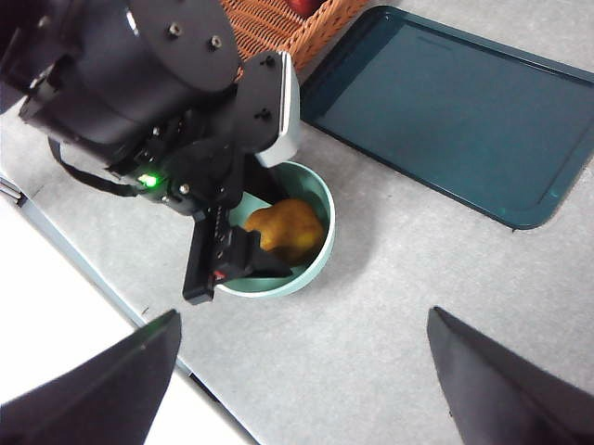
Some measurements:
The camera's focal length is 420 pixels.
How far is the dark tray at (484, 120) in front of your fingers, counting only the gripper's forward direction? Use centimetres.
28 cm
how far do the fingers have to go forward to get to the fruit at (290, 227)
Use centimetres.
20 cm
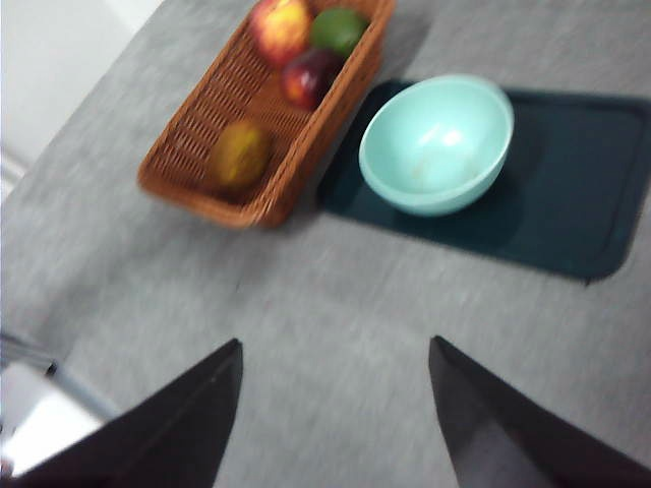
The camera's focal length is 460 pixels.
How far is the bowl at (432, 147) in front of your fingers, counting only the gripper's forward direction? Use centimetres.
31 cm
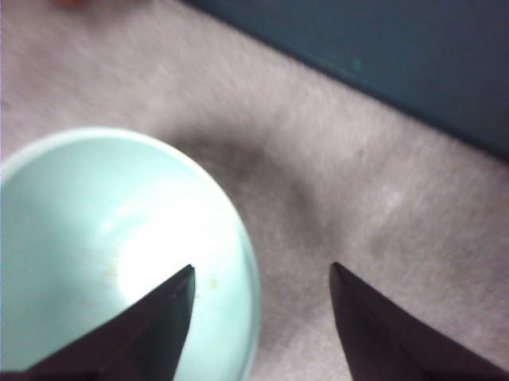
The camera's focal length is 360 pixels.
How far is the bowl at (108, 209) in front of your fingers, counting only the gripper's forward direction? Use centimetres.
5 cm
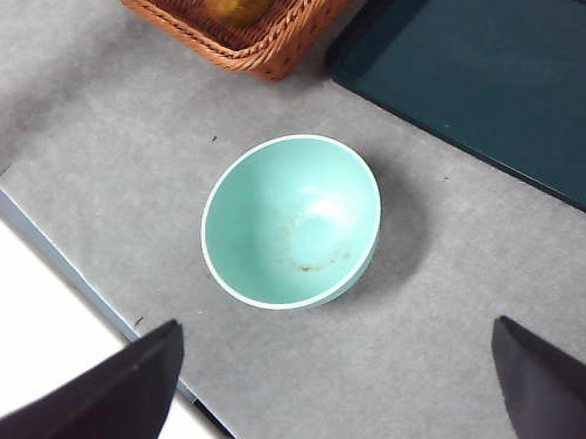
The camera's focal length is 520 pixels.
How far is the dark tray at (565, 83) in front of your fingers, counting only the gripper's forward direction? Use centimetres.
28 cm
